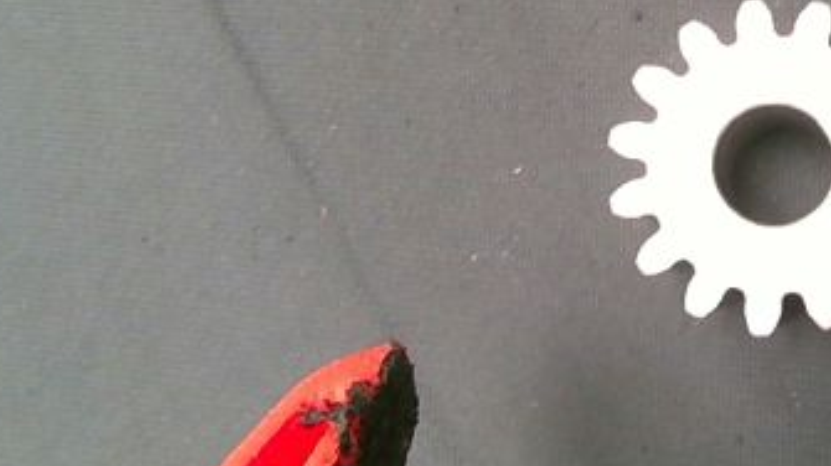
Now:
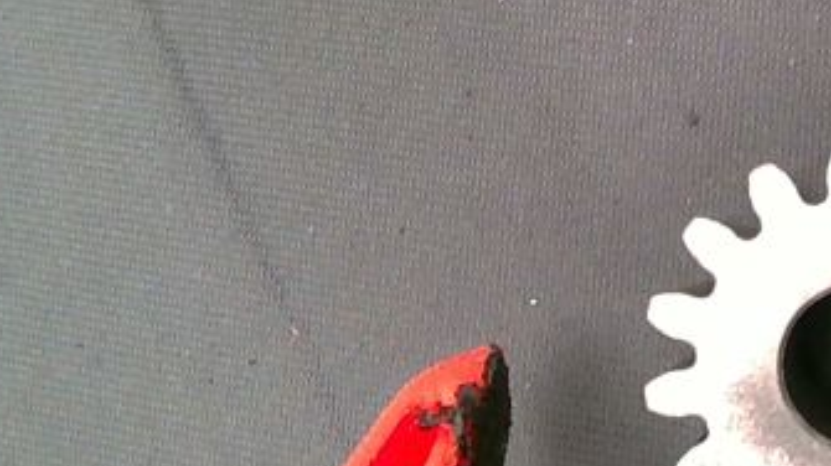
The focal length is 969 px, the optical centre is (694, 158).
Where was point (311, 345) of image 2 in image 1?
[337, 221]
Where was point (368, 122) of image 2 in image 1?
[376, 39]
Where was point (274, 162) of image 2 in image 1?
[300, 76]
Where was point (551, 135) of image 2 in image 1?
[526, 37]
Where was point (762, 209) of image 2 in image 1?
[689, 54]
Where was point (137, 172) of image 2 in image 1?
[187, 93]
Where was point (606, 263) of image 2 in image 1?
[574, 135]
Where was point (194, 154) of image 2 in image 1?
[234, 75]
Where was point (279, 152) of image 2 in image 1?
[304, 68]
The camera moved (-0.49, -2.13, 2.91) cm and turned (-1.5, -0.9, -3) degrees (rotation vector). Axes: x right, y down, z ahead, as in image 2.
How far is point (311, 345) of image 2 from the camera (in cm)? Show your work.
Match in image 1: (337, 221)
Lens distortion: small
Without the rotation = (337, 221) rotated by (1.5, 0.9, 3) degrees = (352, 177)
Parallax in y = 177 - 345 = -168 px
Pixels from centre = 177 - 158 = 19 px
Depth = (focal length * move down - pixels from centre * move ahead) / parallax = (969 * (-2.13) - 19 * 2.91) / (-168) = (-2063.97 - 55.29) / (-168) = -2119.26 / (-168) = 12.6 cm
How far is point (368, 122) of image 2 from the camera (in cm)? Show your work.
Match in image 1: (376, 39)
Lens distortion: small
Without the rotation = (376, 39) rotated by (1.5, 0.9, 3) degrees = (399, -2)
Parallax in y = -2 - 122 = -124 px
Pixels from centre = -2 - 158 = -160 px
Depth = (focal length * move down - pixels from centre * move ahead) / parallax = (969 * (-2.13) - (-160) * 2.91) / (-124) = (-2063.97 - (-465.6)) / (-124) = -1598.37 / (-124) = 12.9 cm
